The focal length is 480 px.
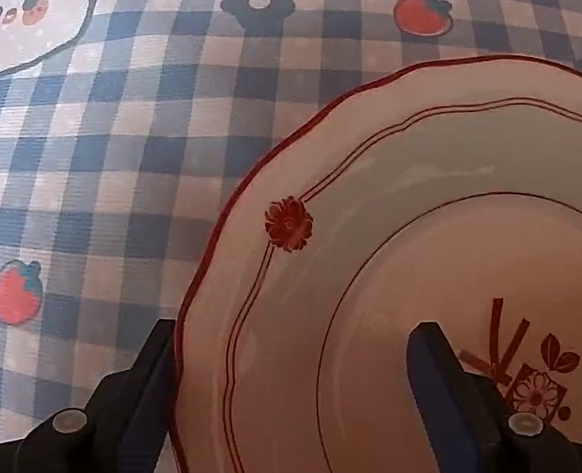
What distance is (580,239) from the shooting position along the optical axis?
133mm

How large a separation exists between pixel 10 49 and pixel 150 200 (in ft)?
0.370

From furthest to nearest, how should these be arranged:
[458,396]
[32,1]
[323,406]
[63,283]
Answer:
1. [32,1]
2. [63,283]
3. [323,406]
4. [458,396]

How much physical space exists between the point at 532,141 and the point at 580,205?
28mm

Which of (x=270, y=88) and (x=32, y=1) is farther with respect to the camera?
(x=32, y=1)

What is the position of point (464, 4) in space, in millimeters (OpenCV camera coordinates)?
(70, -92, 165)

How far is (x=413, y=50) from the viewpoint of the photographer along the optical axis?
0.526 ft

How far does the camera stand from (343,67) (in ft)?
0.526

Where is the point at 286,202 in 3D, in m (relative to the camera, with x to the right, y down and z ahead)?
(-0.001, -0.009, 0.121)

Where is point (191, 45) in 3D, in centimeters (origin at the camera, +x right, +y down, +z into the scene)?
(-3.8, -7.2, 16.8)

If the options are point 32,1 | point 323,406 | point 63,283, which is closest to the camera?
point 323,406

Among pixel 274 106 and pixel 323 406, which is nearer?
pixel 323 406

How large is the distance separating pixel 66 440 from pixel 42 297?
88 mm

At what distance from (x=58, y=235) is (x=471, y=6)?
0.179 metres

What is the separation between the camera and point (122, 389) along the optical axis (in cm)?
8.8

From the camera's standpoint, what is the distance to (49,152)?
16.0 centimetres

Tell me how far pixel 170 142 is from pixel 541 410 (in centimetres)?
14.7

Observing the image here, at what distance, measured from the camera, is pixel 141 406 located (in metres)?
0.085

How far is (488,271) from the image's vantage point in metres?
0.133

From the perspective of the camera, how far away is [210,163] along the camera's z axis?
0.154 meters

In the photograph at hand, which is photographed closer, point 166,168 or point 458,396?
point 458,396

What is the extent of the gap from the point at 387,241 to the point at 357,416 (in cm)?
5.0

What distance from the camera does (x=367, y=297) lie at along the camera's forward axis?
13.2 centimetres
